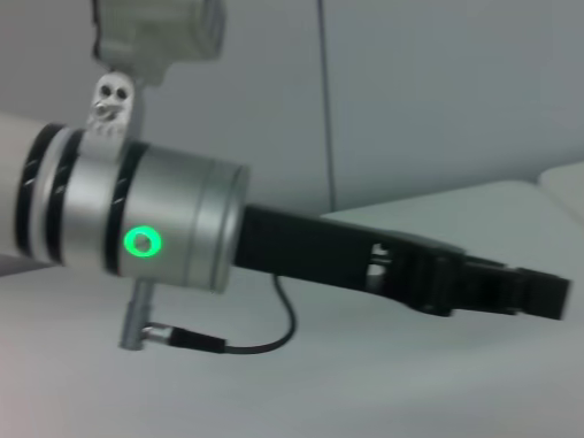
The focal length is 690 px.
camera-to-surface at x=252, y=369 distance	19.2 inches
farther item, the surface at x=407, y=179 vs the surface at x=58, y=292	the surface at x=407, y=179
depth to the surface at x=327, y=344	19.7 inches
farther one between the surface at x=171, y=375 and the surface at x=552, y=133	the surface at x=552, y=133
